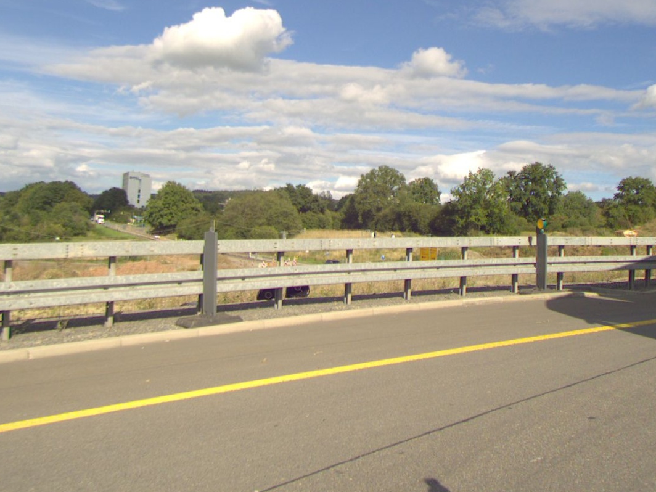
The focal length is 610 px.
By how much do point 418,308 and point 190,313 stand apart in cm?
369

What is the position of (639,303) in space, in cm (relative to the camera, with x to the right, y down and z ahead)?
(556, 97, 1094)

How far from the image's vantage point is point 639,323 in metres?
8.72

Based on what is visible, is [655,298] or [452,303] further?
[655,298]

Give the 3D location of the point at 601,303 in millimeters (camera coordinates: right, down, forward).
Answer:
(4912, 970, 11018)

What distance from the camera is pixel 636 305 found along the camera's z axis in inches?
421

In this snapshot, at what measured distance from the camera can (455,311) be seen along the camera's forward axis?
9901 mm

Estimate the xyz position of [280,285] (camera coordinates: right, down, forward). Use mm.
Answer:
(-705, 551, 9193)

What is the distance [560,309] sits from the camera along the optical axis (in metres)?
10.2

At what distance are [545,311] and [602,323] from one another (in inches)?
49.6

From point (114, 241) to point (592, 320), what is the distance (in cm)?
679

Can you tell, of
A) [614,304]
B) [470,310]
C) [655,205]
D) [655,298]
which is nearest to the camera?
[470,310]

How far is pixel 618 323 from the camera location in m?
8.74

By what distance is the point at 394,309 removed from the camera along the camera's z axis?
9892 millimetres

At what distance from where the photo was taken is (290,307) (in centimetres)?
942

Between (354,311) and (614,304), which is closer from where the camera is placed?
(354,311)

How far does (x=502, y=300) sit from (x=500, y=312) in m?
1.51

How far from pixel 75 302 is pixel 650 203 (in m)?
15.8

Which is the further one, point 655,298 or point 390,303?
point 655,298

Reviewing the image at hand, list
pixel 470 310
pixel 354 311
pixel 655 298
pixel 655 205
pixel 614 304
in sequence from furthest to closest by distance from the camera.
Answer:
pixel 655 205, pixel 655 298, pixel 614 304, pixel 470 310, pixel 354 311

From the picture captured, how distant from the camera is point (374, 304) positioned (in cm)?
1031

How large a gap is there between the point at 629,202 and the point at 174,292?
13.3 metres

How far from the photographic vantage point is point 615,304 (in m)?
10.7
